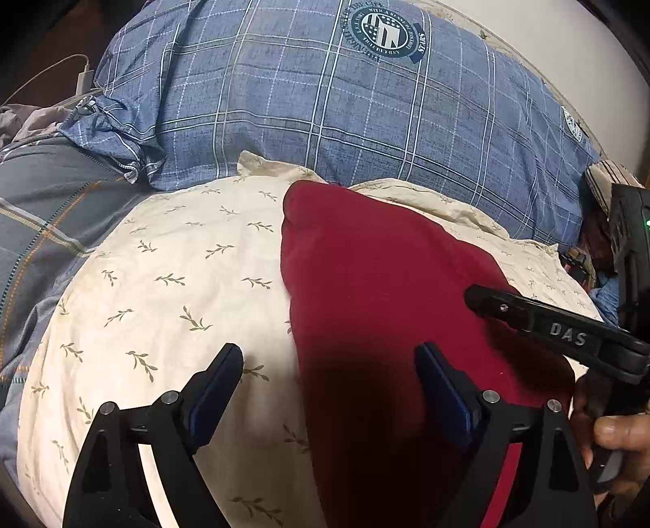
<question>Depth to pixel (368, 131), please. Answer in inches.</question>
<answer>Depth: 13.2 in.</answer>
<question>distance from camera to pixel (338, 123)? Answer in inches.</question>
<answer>The depth is 12.8 in.</answer>
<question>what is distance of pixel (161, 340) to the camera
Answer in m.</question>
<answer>That's 0.126 m.</answer>
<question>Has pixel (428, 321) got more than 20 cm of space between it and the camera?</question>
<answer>Nope.</answer>
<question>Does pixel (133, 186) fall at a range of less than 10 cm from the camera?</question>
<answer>Nope.</answer>
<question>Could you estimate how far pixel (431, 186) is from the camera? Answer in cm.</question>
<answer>Roughly 38.3 cm from the viewpoint.</answer>
